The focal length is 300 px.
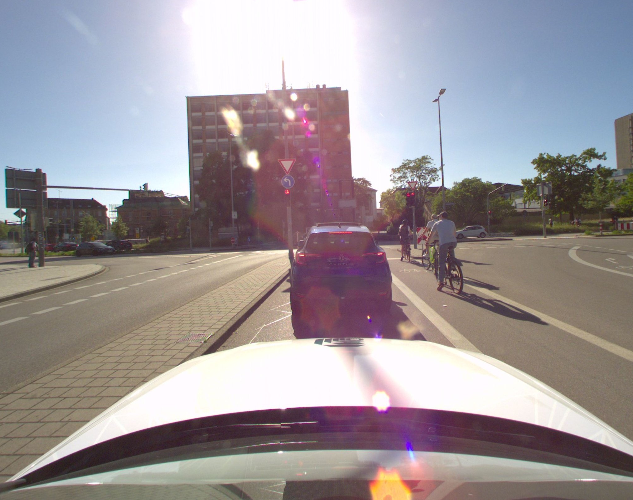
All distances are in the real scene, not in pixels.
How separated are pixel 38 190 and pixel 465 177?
47477mm

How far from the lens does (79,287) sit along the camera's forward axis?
1007cm

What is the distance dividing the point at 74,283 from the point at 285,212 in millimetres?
44839

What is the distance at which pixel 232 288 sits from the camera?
719cm

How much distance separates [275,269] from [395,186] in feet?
207

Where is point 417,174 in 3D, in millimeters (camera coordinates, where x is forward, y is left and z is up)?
(67416, -23635, 17265)

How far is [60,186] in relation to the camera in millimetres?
21302

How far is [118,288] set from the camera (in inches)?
362

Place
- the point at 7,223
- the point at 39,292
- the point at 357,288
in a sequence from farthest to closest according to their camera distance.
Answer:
the point at 7,223, the point at 39,292, the point at 357,288

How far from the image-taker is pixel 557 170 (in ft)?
143

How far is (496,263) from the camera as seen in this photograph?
1062cm

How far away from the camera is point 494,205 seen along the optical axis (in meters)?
39.1

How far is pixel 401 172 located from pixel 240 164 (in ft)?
122

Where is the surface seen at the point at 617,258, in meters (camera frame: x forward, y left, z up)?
(10.62, -11.24, -0.33)

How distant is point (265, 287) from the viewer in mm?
7251

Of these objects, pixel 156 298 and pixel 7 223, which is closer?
pixel 156 298

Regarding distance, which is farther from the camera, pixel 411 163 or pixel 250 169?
pixel 411 163

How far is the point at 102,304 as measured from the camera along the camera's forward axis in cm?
709

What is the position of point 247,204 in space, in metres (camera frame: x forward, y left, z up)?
(49.71, 11.24, 7.55)

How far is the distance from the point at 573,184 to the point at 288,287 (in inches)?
1951

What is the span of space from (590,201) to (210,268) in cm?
4440

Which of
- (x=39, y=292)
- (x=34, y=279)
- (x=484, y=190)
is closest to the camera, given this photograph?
(x=39, y=292)

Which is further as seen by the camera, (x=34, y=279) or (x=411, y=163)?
(x=411, y=163)
